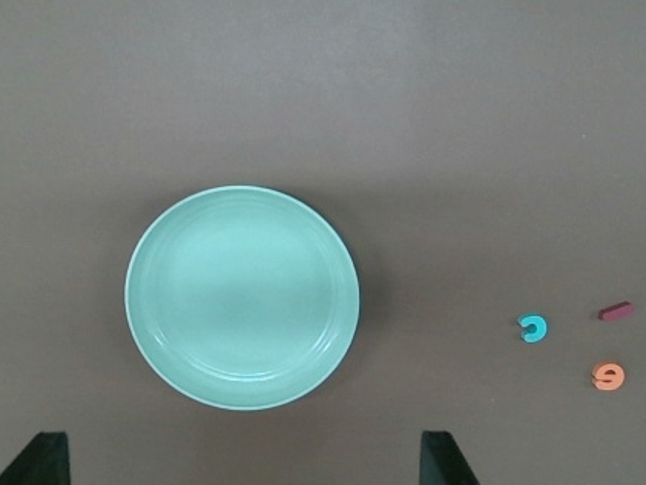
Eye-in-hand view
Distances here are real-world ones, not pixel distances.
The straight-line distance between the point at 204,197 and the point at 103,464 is 28.3 centimetres.
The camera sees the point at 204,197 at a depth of 48.1 centimetres.
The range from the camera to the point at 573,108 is 49.6 centimetres.
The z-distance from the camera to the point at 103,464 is 55.8 centimetres.
